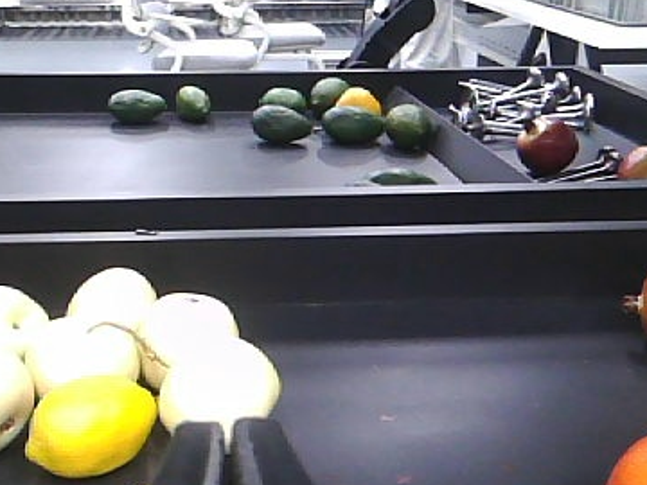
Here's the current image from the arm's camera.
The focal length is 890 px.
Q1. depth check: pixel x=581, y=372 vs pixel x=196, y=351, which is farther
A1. Pixel x=581, y=372.

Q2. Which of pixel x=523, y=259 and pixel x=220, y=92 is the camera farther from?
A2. Pixel x=220, y=92.

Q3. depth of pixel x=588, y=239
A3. 87.7 cm.

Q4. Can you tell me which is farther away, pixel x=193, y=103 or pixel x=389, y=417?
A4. Pixel x=193, y=103.

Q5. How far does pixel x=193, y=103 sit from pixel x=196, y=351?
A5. 95.3 cm.

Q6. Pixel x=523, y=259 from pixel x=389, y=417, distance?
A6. 27.2 cm.

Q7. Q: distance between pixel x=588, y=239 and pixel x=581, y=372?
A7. 16.8 cm.

